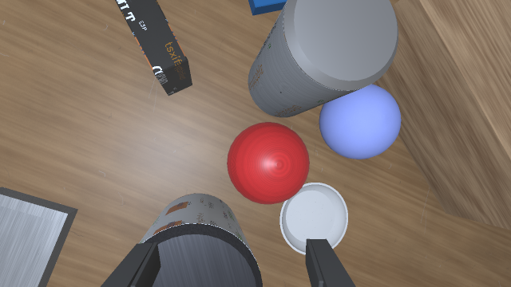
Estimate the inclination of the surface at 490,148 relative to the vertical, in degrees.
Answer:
About 0 degrees
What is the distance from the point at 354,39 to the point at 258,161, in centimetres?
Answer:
About 10 centimetres
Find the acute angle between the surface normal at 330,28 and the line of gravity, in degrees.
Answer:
About 0 degrees
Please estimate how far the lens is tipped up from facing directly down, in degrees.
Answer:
About 11 degrees
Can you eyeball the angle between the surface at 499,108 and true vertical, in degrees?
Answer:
About 90 degrees
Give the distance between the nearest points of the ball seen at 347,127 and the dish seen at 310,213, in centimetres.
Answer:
About 3 centimetres
